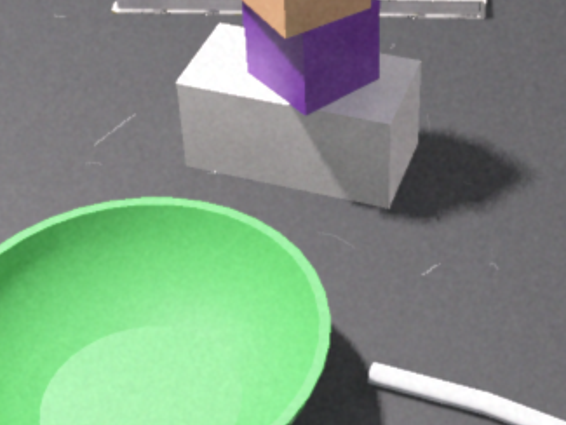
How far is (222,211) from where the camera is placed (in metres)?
0.386

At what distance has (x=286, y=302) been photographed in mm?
373

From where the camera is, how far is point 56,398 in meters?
0.374

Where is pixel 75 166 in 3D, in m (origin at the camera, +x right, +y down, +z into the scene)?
(-0.075, -0.017, 0.459)

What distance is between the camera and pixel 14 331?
1.244ft

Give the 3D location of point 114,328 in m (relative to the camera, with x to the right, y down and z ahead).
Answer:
(-0.052, 0.035, 0.392)

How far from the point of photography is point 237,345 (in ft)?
1.254

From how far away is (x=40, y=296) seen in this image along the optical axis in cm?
38.6

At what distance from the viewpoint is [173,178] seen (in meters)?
0.451

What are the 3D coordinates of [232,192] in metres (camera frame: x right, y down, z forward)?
(-0.018, -0.007, 0.444)

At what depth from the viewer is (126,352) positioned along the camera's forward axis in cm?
38.5

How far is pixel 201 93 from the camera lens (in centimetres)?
43.0
